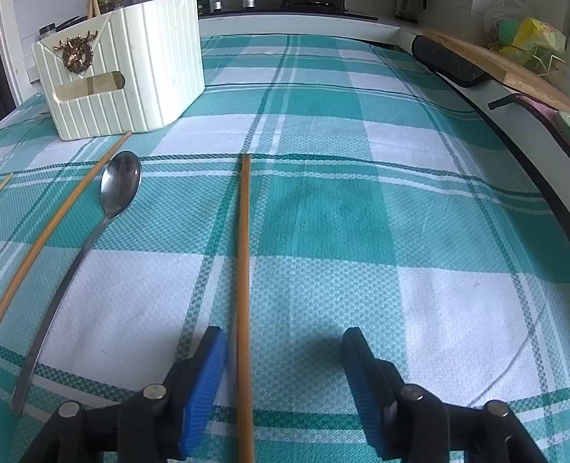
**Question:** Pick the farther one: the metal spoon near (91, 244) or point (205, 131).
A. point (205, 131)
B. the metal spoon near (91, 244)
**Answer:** A. point (205, 131)

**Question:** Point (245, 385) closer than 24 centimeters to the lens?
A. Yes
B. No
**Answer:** A. Yes

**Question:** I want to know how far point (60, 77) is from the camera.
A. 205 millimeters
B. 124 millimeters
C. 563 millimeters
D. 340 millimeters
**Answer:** A. 205 millimeters

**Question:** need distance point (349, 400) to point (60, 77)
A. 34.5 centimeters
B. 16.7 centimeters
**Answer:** A. 34.5 centimeters

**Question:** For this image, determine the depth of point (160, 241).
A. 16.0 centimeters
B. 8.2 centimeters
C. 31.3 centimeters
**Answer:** A. 16.0 centimeters

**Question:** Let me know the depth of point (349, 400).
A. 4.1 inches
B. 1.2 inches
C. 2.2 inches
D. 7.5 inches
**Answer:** A. 4.1 inches

